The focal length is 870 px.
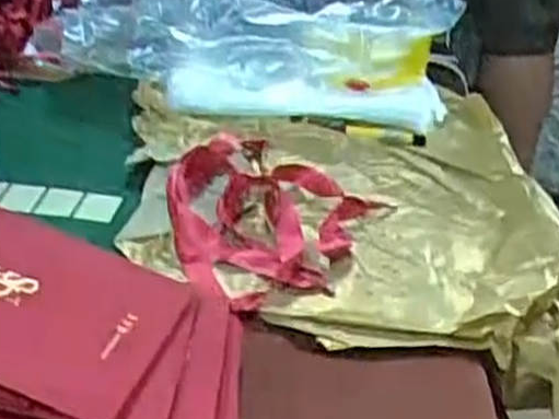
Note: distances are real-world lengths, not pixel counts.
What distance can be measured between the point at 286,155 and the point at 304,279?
0.17m

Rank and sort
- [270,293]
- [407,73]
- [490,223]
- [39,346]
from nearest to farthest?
1. [39,346]
2. [270,293]
3. [490,223]
4. [407,73]

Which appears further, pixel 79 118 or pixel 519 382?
pixel 79 118

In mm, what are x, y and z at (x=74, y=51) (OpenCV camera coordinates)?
(-197, -152, 837)

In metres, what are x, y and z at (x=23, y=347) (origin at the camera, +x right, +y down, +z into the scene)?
(-0.135, 0.073, 0.456)

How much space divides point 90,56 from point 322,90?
222 millimetres

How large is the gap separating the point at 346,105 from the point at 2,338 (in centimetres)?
46.4

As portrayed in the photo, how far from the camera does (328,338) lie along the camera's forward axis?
556 mm

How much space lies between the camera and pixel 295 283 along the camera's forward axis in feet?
1.96

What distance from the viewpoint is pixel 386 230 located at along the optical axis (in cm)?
67.1

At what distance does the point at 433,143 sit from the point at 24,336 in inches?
17.77

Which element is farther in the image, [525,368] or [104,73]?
[104,73]

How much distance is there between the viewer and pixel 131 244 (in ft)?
2.06

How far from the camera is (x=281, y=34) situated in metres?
0.82

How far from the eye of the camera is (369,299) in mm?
589

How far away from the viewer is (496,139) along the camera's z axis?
794mm

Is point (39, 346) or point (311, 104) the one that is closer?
point (39, 346)

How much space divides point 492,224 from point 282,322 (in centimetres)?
20.1

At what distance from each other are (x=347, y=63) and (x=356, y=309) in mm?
324

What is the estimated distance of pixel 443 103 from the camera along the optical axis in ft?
2.87

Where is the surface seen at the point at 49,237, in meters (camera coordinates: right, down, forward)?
(-0.133, 0.016, 0.501)

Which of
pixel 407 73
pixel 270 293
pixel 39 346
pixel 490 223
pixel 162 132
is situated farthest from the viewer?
pixel 407 73

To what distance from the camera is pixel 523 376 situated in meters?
0.60
